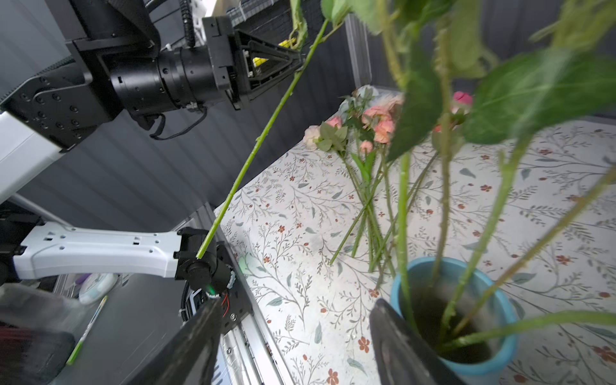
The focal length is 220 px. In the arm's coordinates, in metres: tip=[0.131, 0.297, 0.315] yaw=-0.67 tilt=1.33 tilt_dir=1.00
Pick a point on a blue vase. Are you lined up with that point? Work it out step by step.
Blue vase: at (497, 313)
Spot straight below the gripper: below the picture
Error right in the picture ≈ 0.107 m
Error up in the picture ≈ 0.016 m
Picture right, in the arm's axes = (cos(yaw), sin(yaw)) = (cos(-0.67), sin(-0.67)) = (0.784, -0.621)
Picture up, in the arm's axes = (-sin(yaw), cos(yaw)) = (0.621, 0.784)
Move = error right · picture right + error up · picture up = 0.107 · (0.784, -0.621) + 0.016 · (0.621, 0.784) = (0.094, -0.054) m
Target = tip + move = (0.131, 0.297) + (0.094, -0.054) = (0.225, 0.243) m
Length of the move = √(0.094² + (-0.054)²) = 0.108 m
Lined up (within 0.02 m)? 0.108 ≥ 0.02, so no
